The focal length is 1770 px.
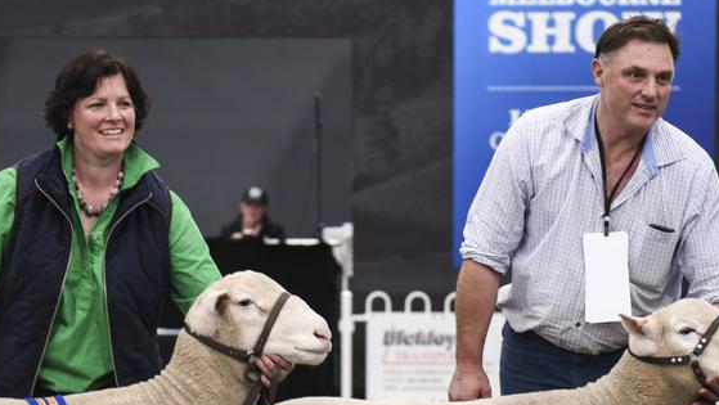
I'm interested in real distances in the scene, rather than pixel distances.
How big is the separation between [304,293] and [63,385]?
830 cm

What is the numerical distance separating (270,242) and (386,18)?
1.91 m

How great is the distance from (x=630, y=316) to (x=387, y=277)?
8.92 metres

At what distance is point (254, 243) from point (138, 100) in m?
8.15

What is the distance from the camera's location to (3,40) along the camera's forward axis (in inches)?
667

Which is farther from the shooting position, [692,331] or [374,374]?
[374,374]

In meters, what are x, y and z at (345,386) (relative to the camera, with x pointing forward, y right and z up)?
(12.36, -0.10, -1.29)

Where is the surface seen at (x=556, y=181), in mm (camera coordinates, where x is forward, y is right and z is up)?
(4700, 519, 54)

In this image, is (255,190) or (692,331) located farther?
(255,190)

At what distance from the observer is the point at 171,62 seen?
661 inches

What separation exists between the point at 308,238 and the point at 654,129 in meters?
11.4

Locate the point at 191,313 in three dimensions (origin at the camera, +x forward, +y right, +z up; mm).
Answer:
(4137, -395, -259)

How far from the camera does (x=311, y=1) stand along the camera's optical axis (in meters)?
13.2

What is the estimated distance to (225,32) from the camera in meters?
13.1

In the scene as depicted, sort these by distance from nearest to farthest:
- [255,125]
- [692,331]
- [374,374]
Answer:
[692,331] → [374,374] → [255,125]

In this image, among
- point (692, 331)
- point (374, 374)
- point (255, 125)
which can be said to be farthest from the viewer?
point (255, 125)

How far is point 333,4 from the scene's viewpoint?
43.2 ft

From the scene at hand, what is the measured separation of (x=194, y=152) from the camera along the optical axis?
1676 cm

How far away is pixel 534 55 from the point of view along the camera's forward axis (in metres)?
12.9

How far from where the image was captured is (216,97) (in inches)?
661

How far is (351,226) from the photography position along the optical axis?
1322 centimetres

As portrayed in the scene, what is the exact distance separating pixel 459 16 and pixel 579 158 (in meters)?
8.45

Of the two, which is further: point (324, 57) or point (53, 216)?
point (324, 57)
